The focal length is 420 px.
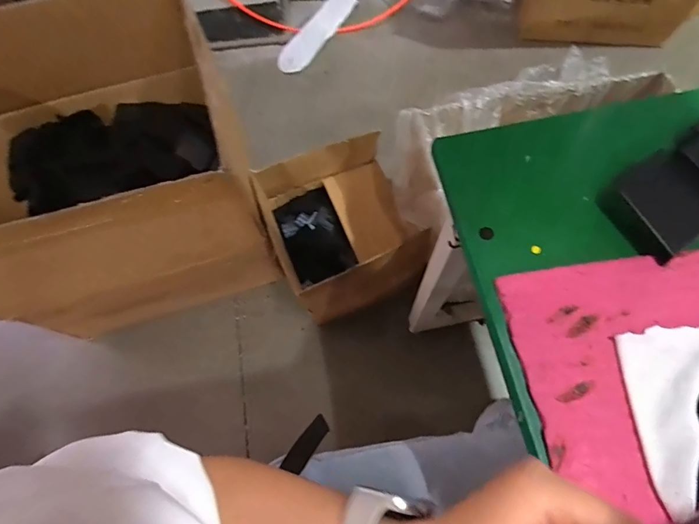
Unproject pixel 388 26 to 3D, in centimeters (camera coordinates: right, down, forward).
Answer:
(13.3, -79.7, 141.3)

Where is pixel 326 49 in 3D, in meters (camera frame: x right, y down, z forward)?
(-0.077, -0.706, 1.399)

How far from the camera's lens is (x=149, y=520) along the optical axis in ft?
0.759

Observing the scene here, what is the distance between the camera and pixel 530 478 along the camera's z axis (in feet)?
0.633

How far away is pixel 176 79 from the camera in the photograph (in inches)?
45.13

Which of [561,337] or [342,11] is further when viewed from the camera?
[342,11]

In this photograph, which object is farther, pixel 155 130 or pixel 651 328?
pixel 155 130

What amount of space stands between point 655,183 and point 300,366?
92.5cm

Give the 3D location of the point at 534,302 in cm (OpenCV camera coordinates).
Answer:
(13.8, 3.0, 30.8)

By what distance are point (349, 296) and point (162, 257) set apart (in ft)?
1.344

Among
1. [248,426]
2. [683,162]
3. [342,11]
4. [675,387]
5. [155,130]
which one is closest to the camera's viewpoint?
[675,387]

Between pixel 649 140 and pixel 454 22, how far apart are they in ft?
4.354

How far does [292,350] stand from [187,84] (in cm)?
79.6

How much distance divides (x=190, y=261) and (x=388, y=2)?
1.195 metres

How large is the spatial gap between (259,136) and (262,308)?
0.613 metres

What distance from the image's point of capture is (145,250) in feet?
2.827

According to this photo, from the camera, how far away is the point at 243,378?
106.1cm

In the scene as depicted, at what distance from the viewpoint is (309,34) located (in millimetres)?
1362

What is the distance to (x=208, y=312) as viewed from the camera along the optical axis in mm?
1119

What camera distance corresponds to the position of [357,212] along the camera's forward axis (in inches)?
44.48

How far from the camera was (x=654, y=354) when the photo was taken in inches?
11.23

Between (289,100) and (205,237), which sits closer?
(205,237)

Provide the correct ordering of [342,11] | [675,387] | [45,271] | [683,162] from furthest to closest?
[342,11] > [45,271] > [683,162] > [675,387]
